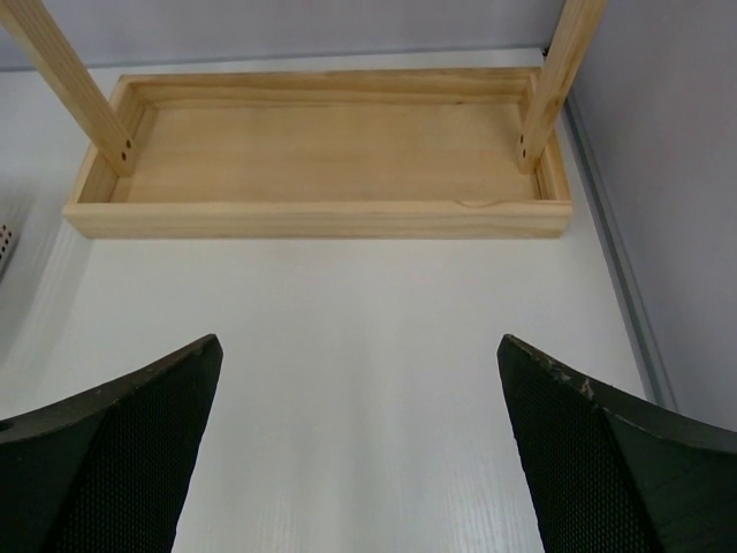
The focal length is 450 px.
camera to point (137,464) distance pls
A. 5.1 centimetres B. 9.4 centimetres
B. 9.4 centimetres
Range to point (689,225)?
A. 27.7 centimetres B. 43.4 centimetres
B. 43.4 centimetres
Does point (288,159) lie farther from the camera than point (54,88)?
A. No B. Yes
B. Yes
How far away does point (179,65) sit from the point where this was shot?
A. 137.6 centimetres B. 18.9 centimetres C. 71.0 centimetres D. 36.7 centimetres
C. 71.0 centimetres
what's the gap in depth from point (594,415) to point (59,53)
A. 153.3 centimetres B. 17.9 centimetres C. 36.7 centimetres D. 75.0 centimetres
C. 36.7 centimetres
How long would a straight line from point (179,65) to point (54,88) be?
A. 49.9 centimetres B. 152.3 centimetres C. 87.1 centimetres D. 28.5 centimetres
D. 28.5 centimetres
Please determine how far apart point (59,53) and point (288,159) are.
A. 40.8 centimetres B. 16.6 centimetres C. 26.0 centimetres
C. 26.0 centimetres
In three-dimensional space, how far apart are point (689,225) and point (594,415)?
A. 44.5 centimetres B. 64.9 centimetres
A. 44.5 centimetres
